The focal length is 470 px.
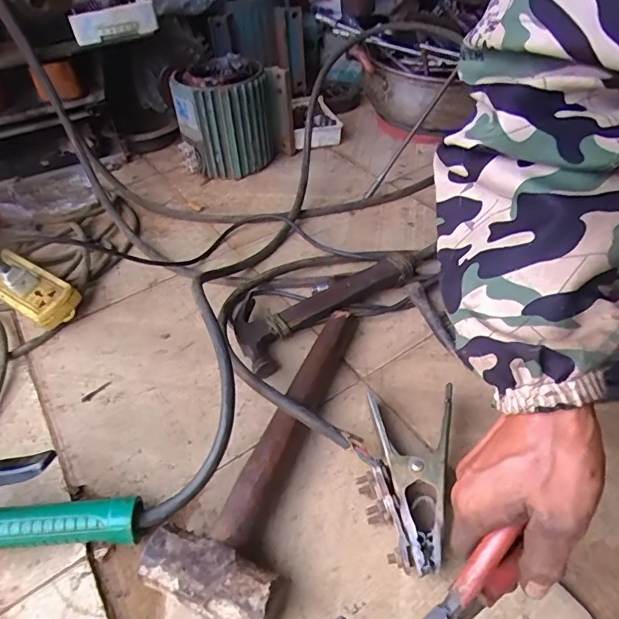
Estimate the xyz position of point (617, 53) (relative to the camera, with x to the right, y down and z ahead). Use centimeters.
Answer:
(17.0, -14.1, 25.7)

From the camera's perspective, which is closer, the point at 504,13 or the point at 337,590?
the point at 504,13

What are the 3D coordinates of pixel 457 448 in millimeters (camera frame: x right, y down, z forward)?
(144, 135, 453)

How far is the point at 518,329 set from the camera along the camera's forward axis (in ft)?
0.937

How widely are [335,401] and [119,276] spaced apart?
0.376m

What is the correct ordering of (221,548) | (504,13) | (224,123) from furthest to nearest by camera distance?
(224,123) > (221,548) > (504,13)

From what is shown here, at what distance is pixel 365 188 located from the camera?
789mm

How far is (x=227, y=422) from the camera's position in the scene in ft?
1.350

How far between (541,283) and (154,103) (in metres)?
1.091

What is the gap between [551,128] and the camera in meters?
0.279

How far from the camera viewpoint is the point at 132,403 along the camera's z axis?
0.512 m

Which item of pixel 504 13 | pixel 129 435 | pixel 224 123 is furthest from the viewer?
pixel 224 123

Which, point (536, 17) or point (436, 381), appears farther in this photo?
point (436, 381)

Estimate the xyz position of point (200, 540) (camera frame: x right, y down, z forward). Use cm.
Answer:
(-8.4, 17.9, 36.1)

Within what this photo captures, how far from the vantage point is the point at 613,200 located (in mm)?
274

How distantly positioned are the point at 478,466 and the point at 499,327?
8.8 cm

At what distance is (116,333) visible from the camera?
0.589 m

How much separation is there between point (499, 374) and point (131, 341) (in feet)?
1.461

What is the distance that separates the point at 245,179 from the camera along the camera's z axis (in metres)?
0.848

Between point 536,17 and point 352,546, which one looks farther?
point 352,546

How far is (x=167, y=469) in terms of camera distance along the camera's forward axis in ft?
1.485

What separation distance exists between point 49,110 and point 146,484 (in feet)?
2.608

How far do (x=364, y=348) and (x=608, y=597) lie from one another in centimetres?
30.4
